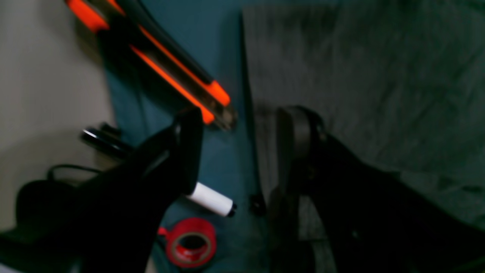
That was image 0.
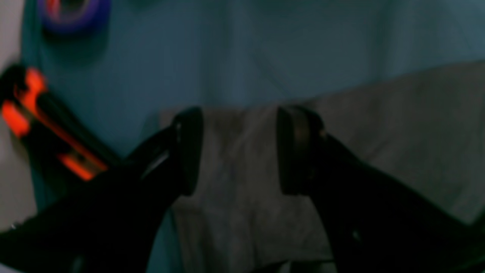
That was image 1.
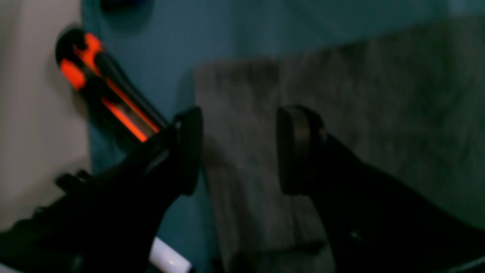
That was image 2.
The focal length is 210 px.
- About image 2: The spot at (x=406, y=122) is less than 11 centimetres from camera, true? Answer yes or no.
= no
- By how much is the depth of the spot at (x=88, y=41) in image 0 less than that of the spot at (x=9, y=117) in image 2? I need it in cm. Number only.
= 5.5
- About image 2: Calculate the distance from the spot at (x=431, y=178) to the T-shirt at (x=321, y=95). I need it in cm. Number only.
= 10.0
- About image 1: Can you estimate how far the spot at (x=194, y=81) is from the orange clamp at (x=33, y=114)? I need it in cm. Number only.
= 11.8
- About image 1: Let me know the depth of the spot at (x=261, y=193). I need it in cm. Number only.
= 18.7
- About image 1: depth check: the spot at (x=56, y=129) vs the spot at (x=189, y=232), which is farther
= spot at (x=189, y=232)
